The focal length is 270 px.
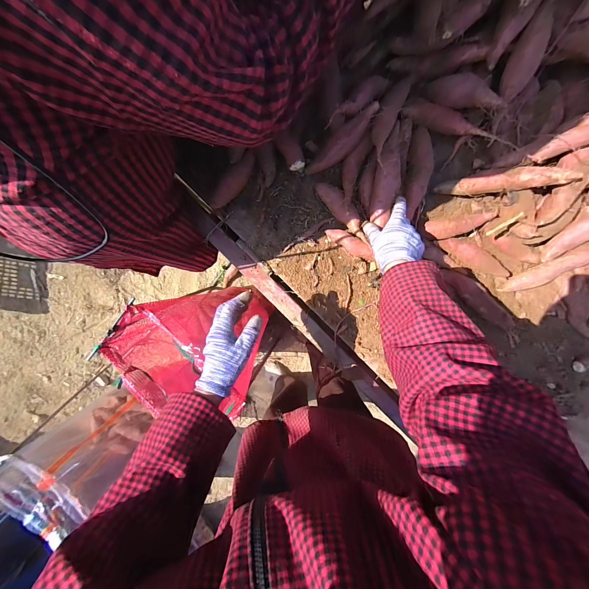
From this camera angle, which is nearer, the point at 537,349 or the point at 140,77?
the point at 140,77

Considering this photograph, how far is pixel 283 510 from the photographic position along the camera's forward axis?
0.253m

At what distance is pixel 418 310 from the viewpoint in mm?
353

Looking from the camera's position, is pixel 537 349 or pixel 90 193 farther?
pixel 537 349

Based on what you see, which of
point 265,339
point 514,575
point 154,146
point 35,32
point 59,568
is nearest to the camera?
point 514,575

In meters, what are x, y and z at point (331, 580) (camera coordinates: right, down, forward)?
(0.024, 0.189, 0.177)

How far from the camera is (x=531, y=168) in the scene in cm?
46.3

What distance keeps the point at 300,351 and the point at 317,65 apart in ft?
3.769

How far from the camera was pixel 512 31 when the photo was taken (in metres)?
0.423

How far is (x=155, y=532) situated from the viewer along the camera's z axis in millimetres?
296

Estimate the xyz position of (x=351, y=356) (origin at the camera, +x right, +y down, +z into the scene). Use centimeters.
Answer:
(13.0, 14.2, 60.8)

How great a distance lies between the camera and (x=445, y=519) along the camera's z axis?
0.564ft

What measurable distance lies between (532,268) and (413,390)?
0.443m

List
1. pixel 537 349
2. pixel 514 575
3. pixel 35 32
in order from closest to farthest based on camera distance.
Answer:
pixel 514 575, pixel 35 32, pixel 537 349

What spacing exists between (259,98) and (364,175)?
0.308 metres

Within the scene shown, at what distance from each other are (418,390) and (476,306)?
33.2cm

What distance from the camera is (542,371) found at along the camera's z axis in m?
0.598

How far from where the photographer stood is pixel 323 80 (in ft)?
1.514

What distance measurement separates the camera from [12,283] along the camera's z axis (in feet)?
4.513

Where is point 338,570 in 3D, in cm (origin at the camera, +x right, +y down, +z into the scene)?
(2.9, 18.6, 18.0)

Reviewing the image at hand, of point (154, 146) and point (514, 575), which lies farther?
point (154, 146)

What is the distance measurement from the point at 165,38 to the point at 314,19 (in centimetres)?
18.3

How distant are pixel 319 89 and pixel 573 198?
0.481 m
